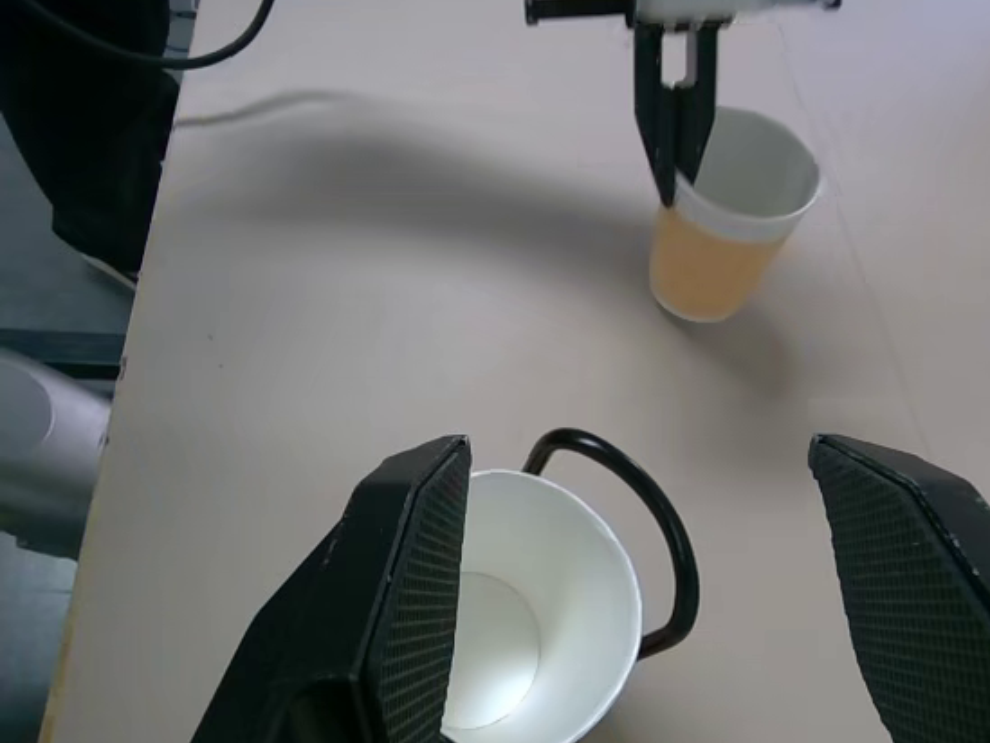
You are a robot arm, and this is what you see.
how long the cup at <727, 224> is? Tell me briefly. Looks like 10cm.
